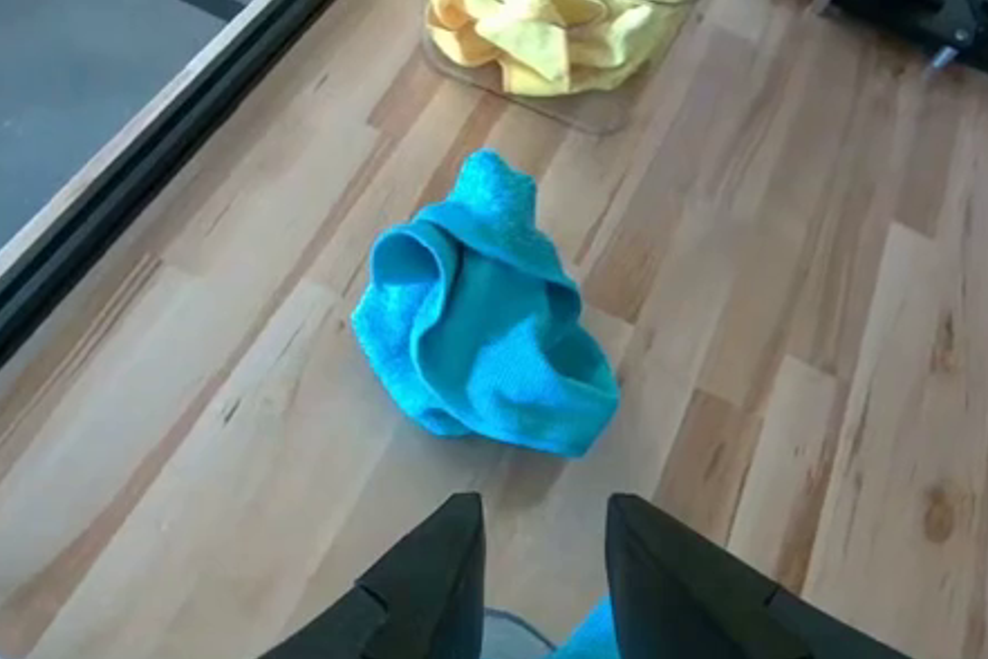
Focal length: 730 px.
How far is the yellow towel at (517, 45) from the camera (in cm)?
47.2
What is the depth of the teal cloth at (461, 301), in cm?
35.6
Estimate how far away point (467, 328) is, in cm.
34.1
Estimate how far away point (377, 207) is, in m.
0.430
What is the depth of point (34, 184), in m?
1.391
